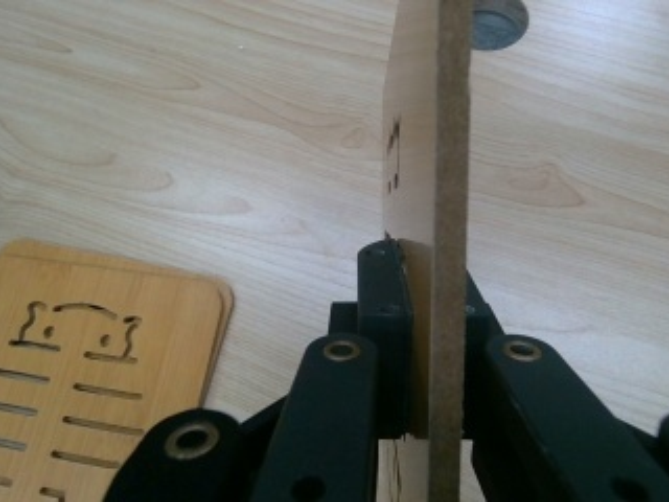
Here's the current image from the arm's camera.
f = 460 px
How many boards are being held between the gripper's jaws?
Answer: Just one
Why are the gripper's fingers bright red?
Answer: The gripper's fingers are actually black, not red.
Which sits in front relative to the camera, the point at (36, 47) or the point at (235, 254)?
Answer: point at (235, 254)
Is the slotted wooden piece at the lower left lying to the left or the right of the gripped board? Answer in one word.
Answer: Left
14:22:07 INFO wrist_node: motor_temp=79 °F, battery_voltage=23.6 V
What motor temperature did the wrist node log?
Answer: The wrist node logged a motor temperature of 79 °F.
